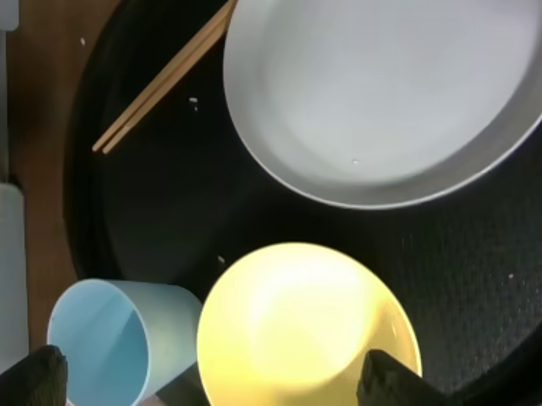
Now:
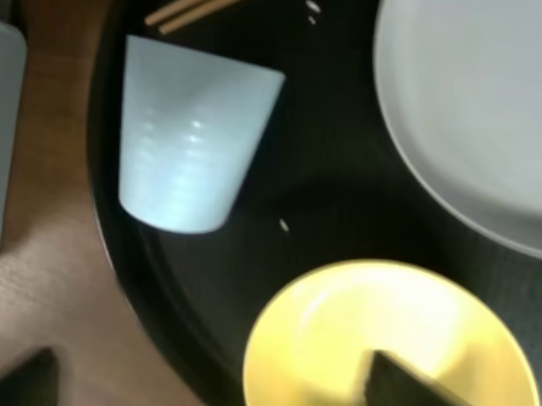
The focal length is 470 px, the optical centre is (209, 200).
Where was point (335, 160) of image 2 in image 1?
[240, 197]
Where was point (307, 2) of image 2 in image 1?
[190, 98]
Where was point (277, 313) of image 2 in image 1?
[217, 319]
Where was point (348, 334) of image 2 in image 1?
[291, 328]
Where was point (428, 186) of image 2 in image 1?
[296, 188]
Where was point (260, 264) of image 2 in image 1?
hidden
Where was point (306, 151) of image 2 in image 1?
[220, 198]
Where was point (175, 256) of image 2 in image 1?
hidden
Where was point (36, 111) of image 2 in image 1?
[38, 240]
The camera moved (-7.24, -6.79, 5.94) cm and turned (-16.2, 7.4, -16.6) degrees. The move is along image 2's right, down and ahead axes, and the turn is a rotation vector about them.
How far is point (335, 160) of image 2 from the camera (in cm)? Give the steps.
Same point in image 1: (240, 197)
Lens distortion: small
With the camera's turn undone = (240, 197) rotated by (16.2, -7.4, 16.6) degrees = (199, 63)
Disparity in x = 199 - 335 = -136 px
Pixels from centre = 199 - 209 = -10 px
Depth = (focal length × move right - pixels from centre × move ahead) / disparity = (470 × (-7.24) - (-10) × 5.94) / (-136) = (-3402.8 - (-59.4)) / (-136) = -3343.4 / (-136) = 24.6 cm
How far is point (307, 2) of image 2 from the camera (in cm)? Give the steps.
Same point in image 1: (190, 98)
Lens distortion: small
With the camera's turn undone = (190, 98) rotated by (16.2, -7.4, 16.6) degrees = (178, -66)
Disparity in x = 178 - 307 = -129 px
Pixels from centre = 178 - 209 = -31 px
Depth = (focal length × move right - pixels from centre × move ahead) / disparity = (470 × (-7.24) - (-31) × 5.94) / (-129) = (-3402.8 - (-184.14)) / (-129) = -3218.66 / (-129) = 25.0 cm
